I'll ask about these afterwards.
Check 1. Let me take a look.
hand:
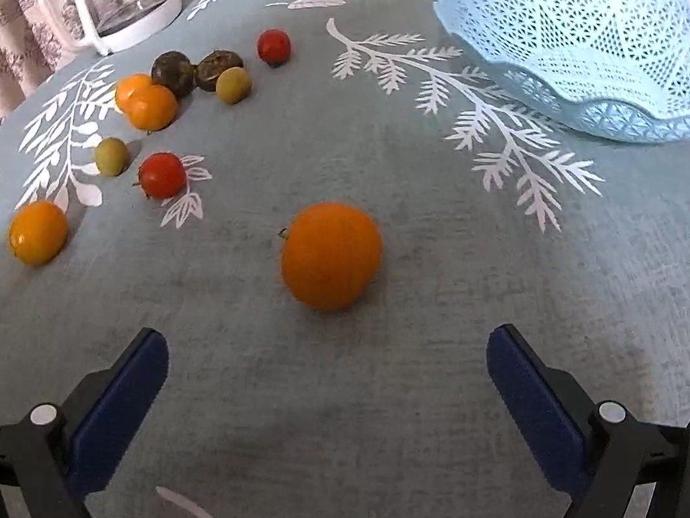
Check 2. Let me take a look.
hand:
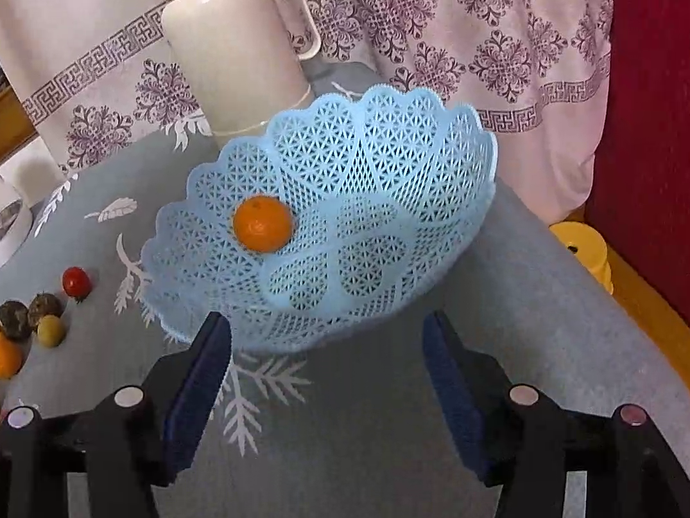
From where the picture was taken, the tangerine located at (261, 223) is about 0.252 m away.
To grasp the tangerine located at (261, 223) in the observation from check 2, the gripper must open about 0.040 m.
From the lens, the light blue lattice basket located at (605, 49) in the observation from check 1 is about 0.225 m away.
